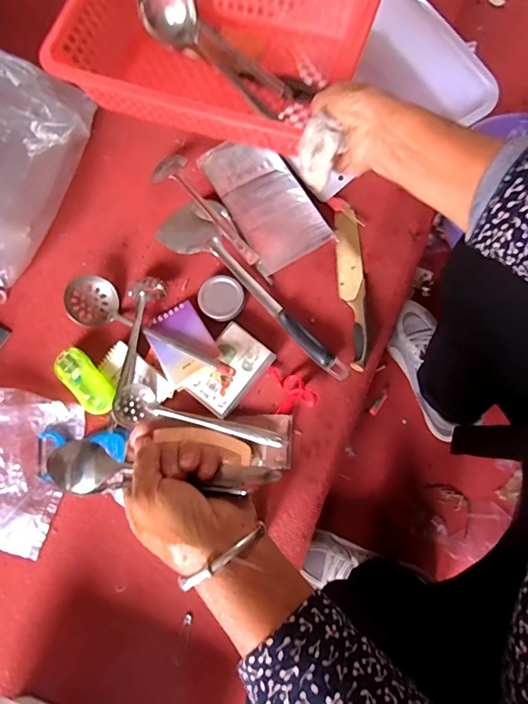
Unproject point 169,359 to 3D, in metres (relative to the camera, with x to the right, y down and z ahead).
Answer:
(-0.122, 0.010, 0.581)

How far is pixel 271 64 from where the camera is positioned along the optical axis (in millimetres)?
558

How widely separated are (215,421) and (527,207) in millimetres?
403

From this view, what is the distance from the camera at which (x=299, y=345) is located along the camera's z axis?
594 millimetres

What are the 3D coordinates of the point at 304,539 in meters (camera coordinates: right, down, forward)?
(0.052, 0.240, 0.556)

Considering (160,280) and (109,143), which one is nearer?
(160,280)

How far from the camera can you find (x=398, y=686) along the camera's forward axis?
0.836 ft

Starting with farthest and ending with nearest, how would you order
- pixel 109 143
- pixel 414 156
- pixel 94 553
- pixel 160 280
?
pixel 109 143, pixel 160 280, pixel 94 553, pixel 414 156

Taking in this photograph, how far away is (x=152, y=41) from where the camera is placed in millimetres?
571

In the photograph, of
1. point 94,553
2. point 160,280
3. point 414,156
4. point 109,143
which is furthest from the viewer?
point 109,143

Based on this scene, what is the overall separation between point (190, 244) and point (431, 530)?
573mm

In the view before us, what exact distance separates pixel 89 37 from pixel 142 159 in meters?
0.181

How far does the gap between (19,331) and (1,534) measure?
0.267m

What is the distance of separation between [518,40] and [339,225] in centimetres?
73.1

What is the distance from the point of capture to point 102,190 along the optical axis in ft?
2.288

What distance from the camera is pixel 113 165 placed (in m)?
0.705

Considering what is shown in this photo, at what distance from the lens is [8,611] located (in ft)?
1.752

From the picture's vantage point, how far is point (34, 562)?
545mm

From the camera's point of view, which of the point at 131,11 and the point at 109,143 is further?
the point at 109,143

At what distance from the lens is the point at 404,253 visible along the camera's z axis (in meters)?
0.661

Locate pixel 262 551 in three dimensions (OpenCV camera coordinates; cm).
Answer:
(-0.1, 12.4, 27.1)

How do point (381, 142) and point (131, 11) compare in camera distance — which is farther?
point (131, 11)

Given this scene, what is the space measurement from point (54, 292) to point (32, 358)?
0.324 feet
